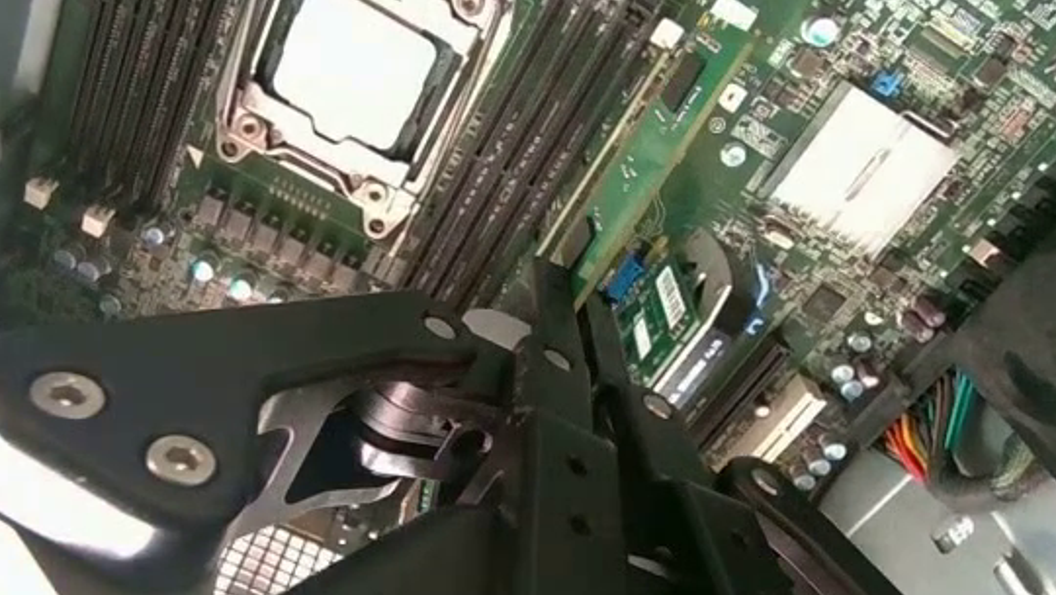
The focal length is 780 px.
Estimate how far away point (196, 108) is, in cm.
25.9
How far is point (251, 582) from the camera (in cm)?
27.8
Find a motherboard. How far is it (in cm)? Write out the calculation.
Position in the image: (779, 112)
Endpoints: (26, 187), (1039, 187)
Span in pixels = 1039 − 26 = 1013 px
Physical span ≈ 33.8 cm
Distance = focal length × physical span ÷ span in pixels = 780 × 33.8 ÷ 1013 = 26.0 cm
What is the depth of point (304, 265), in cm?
28.2
